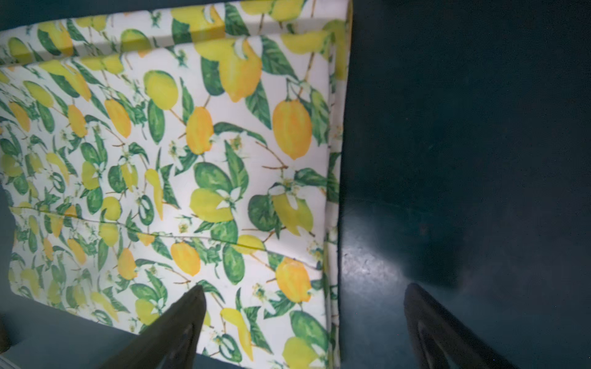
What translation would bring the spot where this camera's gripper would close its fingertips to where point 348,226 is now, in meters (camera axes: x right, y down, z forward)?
(0.027, -0.026, 0.020)

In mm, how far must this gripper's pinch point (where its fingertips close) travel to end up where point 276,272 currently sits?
29

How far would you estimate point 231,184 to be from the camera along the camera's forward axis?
0.121 m

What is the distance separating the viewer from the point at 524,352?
99mm

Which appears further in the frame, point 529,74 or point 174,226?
point 174,226

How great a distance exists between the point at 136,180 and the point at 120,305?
4.37 inches

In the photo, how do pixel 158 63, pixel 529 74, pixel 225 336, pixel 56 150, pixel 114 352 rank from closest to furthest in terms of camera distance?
pixel 529 74 < pixel 158 63 < pixel 225 336 < pixel 56 150 < pixel 114 352

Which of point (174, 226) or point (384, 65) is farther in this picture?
point (174, 226)

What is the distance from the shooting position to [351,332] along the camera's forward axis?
129 millimetres

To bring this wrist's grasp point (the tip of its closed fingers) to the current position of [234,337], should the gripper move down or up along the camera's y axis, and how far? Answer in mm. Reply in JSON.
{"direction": "down", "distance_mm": 50}

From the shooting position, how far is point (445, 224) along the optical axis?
0.098 m

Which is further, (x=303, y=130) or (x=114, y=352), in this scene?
(x=114, y=352)

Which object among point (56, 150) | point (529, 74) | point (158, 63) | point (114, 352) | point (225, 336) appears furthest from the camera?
point (114, 352)

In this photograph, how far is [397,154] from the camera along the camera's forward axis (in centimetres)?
9.9

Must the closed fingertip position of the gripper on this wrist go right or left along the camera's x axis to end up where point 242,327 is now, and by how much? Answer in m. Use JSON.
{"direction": "left", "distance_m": 0.038}

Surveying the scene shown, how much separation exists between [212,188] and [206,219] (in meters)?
0.021

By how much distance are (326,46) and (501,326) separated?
5.84 inches

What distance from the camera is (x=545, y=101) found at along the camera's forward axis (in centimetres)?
7.9

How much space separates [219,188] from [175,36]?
0.282 ft

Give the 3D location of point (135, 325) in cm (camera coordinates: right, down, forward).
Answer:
(-14.0, 11.5, 17.4)

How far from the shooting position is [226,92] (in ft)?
0.355

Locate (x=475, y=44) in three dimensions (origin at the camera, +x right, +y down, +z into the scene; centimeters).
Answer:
(6.9, -5.0, 8.2)

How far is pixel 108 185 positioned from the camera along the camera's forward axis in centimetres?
16.2

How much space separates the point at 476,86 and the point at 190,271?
187mm

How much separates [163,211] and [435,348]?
165mm

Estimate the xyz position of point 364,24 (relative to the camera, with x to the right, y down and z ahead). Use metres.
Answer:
(0.028, -0.065, 0.093)

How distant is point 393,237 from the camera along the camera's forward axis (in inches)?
4.24
